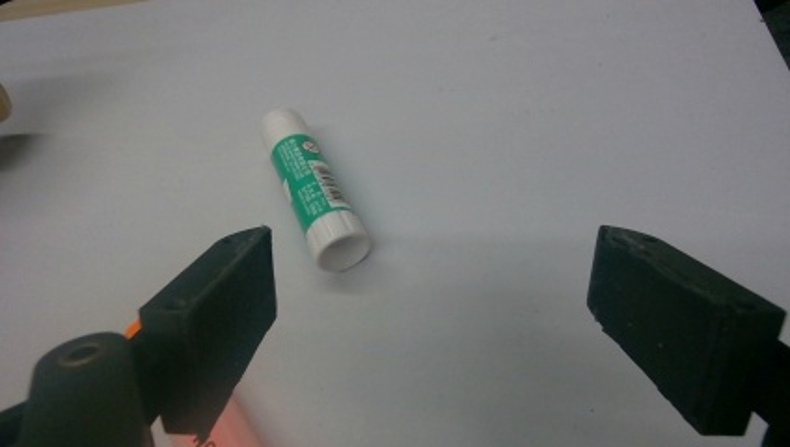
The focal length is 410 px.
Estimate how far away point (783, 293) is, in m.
0.140
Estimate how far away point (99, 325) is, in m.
0.200
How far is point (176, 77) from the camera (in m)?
0.311
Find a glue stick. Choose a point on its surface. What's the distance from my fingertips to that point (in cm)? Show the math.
Where the fingertips would meet: pixel (426, 246), depth ≈ 11.2 cm
Glue stick: pixel (310, 187), depth ≈ 18.3 cm
Ahead = object depth − fingertip depth = 18.3 − 11.2 = 7.1 cm
Right of the fingertips ≈ -4.7 cm
Down from the fingertips ≈ -2.3 cm
Distance = √(ahead² + right² + down²) = √(7.1² + (-4.7)² + (-2.3)²) = 8.8 cm
